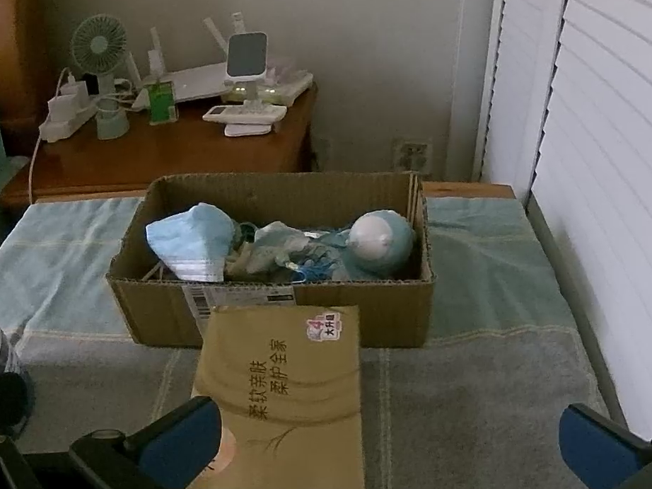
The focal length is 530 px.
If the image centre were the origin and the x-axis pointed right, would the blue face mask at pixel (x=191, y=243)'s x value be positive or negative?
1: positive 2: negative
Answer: 2
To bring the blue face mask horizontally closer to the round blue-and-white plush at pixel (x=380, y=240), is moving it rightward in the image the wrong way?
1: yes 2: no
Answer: 2
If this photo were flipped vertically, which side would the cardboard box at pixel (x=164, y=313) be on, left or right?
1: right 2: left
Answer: 2
